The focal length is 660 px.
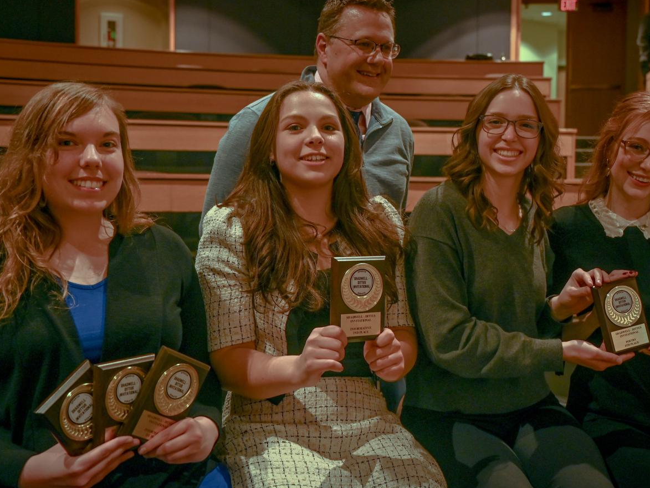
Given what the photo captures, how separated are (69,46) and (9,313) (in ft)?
20.3

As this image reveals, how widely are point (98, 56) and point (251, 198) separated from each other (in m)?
5.83

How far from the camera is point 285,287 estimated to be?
145 cm

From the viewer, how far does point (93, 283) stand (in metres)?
1.35

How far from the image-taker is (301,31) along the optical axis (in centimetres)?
888

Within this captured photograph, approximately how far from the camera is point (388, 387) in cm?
198

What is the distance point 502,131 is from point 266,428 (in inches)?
35.6

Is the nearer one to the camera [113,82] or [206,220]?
[206,220]

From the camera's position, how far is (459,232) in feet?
5.30

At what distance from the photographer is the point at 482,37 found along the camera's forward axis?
8.93 m

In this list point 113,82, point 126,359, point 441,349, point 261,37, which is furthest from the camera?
point 261,37

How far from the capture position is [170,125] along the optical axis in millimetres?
4391

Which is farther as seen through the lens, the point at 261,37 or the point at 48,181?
the point at 261,37

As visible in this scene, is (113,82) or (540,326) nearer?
(540,326)

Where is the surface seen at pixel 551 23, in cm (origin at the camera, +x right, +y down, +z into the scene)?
(416, -405, 1195)

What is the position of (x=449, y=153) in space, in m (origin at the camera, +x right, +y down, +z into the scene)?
(0.83, -0.60, 4.38)

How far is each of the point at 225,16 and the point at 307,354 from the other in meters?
8.16

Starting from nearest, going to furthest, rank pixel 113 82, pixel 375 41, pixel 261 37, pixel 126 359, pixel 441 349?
1. pixel 126 359
2. pixel 441 349
3. pixel 375 41
4. pixel 113 82
5. pixel 261 37

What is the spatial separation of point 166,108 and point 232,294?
15.3ft

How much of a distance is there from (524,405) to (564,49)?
12064 millimetres

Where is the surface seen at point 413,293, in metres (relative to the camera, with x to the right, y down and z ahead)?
(0.21, 0.12, 1.58)

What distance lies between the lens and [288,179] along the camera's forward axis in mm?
1585

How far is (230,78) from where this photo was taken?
22.3ft
